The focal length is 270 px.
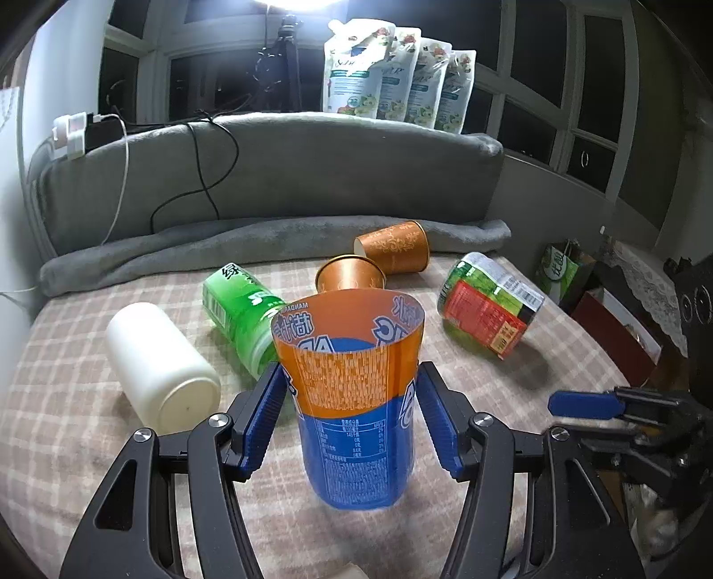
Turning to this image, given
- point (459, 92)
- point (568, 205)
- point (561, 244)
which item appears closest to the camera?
point (459, 92)

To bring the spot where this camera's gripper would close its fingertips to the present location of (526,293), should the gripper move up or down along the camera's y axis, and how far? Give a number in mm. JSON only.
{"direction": "up", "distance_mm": 38}

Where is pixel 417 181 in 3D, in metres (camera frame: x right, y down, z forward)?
(0.103, -0.181, 0.397)

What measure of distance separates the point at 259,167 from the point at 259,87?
0.16 m

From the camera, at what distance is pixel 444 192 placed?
423 mm

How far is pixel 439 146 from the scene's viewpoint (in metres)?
0.37

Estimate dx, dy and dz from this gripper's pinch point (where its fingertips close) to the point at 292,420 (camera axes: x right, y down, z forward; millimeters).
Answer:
(-44, 59, 59)

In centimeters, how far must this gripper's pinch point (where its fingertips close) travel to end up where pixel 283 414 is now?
9.9

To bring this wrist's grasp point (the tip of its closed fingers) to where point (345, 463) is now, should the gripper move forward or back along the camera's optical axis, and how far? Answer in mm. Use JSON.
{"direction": "back", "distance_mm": 29}

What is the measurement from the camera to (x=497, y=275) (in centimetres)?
23.8

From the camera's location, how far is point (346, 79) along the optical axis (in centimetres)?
36.6

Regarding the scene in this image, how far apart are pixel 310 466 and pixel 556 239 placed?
0.80 metres

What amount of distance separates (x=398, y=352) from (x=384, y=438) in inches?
1.48

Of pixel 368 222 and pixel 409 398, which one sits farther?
pixel 368 222

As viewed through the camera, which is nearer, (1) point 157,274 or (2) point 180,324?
(2) point 180,324

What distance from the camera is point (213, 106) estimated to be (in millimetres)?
780

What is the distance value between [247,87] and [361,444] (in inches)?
19.75

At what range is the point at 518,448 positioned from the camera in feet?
0.21

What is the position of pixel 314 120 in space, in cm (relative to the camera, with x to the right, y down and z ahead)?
(-4.9, -23.0, 30.5)

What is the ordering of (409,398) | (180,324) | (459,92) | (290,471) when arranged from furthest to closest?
(459,92)
(180,324)
(290,471)
(409,398)

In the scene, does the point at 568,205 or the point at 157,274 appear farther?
the point at 568,205

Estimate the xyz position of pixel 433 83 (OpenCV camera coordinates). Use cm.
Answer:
(15.7, -40.9, 39.3)

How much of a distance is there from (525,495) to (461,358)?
152 millimetres

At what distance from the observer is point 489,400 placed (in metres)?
0.21

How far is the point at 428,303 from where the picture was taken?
32.4 centimetres

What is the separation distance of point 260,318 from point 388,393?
12.8cm

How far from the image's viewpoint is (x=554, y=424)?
0.614 ft
